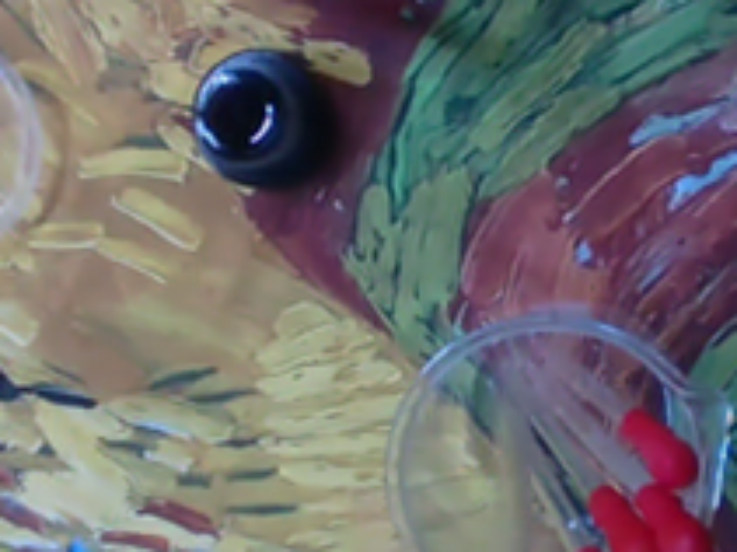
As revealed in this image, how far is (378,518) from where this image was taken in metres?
0.52

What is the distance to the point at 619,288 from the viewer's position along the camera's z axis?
1.647 ft

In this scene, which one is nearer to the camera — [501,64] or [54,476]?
[501,64]

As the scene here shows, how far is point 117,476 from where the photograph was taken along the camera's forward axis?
0.54 metres

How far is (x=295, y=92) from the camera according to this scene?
49.8cm

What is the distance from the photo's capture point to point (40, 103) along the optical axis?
0.53 meters

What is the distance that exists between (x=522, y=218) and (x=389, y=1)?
3.23 inches

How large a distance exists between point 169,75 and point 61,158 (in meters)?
0.05

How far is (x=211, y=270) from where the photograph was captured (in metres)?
0.53

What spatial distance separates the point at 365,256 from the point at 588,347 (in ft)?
0.26

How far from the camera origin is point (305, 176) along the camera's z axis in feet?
1.69

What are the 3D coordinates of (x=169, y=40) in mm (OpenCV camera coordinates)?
(-64, -77, 524)

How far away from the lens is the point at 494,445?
0.51 meters

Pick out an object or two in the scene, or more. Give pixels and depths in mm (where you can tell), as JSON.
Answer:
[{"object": "glass", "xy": [574, 473]}, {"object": "small dark cap", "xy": [260, 117], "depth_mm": 501}]

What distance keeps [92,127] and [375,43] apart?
0.320 ft

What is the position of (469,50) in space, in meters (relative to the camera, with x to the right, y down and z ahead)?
(0.032, -0.073, 0.506)
